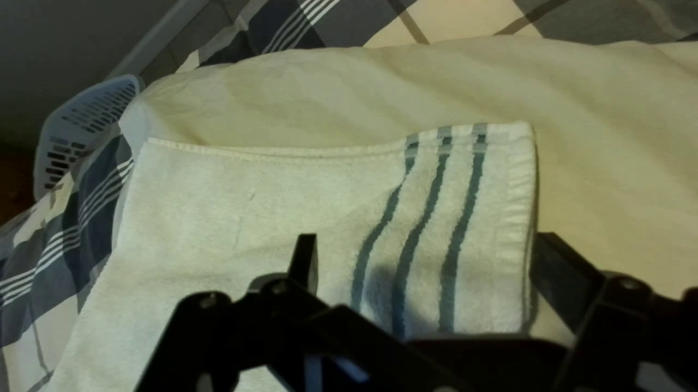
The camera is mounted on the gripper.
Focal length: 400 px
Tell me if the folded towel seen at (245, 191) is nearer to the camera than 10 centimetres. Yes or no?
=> No
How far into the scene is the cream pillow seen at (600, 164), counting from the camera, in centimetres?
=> About 21.7 centimetres.
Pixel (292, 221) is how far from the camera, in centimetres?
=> The depth is 29.4 centimetres.
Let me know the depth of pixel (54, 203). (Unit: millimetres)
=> Roughly 628 millimetres from the viewpoint.
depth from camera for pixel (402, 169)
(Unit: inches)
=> 10.6 inches from the camera.
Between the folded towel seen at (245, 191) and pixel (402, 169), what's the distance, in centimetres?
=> Looks like 13.1 centimetres.
